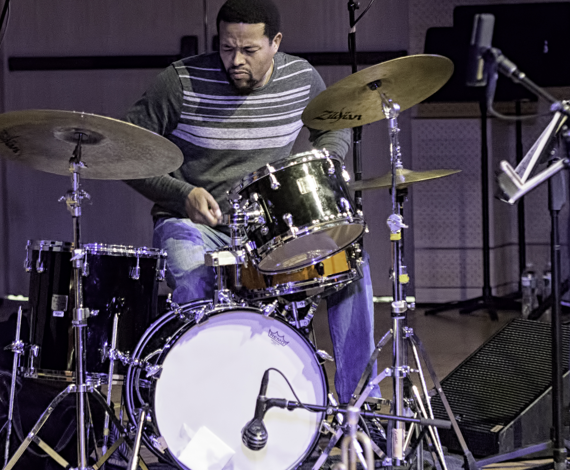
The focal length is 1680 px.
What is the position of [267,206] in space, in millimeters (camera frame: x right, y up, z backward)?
(-52, 85, -5031)

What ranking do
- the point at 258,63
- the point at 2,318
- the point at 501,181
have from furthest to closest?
the point at 2,318, the point at 258,63, the point at 501,181

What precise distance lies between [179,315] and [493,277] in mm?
7814

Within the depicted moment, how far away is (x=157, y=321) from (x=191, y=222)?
2.97ft

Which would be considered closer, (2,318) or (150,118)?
(150,118)

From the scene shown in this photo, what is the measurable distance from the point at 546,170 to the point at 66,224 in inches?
392

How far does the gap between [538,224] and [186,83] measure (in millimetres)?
7030

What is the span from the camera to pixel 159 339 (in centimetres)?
505

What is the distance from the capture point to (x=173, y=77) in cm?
634

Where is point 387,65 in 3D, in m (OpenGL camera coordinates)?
(0.31, 0.51, -5.04)

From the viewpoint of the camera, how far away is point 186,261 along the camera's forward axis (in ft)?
18.9

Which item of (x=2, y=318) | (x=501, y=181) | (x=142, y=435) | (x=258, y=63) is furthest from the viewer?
(x=2, y=318)

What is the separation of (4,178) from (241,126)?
729 centimetres

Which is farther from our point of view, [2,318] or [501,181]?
[2,318]

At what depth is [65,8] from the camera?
12974 mm

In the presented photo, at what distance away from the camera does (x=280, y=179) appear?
5054mm

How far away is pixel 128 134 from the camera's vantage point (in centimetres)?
482

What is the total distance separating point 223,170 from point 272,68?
52 cm

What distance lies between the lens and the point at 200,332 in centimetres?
496

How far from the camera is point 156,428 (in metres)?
4.87

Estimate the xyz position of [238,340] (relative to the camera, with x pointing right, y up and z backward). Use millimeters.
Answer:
(-140, -314, -5002)

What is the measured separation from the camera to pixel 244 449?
16.3ft

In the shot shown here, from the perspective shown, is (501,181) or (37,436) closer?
(501,181)
